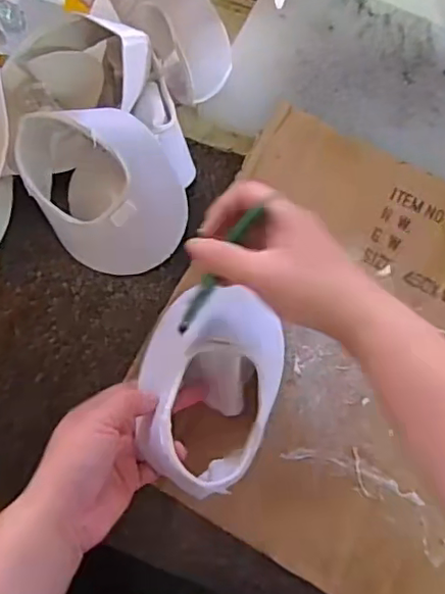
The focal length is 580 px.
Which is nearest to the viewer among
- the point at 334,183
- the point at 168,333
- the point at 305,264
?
the point at 305,264

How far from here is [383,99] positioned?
542 millimetres

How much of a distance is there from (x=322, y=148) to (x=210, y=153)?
102 mm

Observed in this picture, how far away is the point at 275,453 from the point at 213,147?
0.28 m

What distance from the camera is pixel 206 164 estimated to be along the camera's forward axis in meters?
0.54

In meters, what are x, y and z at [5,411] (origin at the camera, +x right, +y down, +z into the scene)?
(-0.176, 0.092, 0.479)

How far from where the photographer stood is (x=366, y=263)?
0.50 meters

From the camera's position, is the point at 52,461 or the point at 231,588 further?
the point at 231,588

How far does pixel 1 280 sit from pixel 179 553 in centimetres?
26.4

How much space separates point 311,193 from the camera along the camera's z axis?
513mm

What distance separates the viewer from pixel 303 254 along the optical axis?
355 mm

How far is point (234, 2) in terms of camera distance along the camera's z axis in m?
0.59

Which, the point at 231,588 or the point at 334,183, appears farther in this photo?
the point at 334,183

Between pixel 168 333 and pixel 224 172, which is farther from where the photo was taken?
pixel 224 172

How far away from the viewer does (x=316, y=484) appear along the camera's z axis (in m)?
0.47

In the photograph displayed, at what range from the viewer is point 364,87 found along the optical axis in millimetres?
545

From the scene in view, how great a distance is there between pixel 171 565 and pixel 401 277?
0.951 feet

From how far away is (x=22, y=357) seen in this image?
488 millimetres

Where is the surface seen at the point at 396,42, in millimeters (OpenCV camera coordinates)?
(172, -251, 559)

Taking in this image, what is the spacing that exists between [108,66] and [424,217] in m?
0.31

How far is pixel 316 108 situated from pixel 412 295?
192 millimetres

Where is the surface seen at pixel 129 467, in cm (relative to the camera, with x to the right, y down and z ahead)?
(-6.9, 12.3, 44.2)

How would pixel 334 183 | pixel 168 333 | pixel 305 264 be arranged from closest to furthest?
pixel 305 264, pixel 168 333, pixel 334 183
